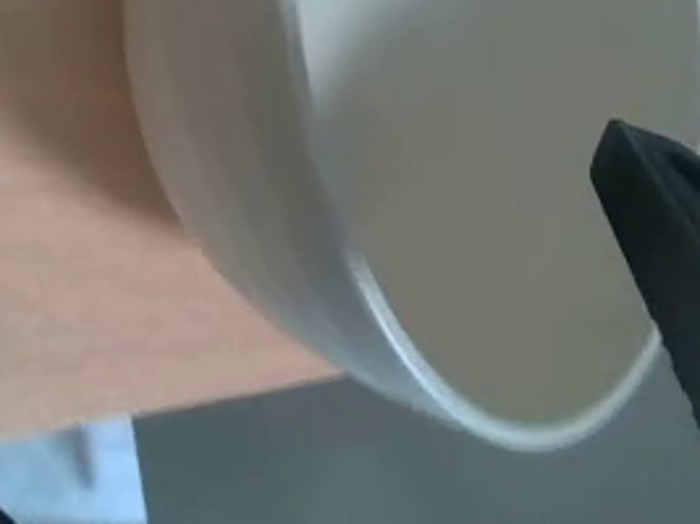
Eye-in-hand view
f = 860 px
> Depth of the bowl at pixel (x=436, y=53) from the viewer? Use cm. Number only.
20.5
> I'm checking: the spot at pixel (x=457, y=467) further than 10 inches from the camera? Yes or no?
yes
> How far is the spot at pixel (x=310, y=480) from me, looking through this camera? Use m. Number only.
0.788
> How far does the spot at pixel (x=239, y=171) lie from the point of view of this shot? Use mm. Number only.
116
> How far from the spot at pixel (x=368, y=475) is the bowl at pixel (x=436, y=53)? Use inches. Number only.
23.0
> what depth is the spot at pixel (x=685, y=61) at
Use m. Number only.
0.203
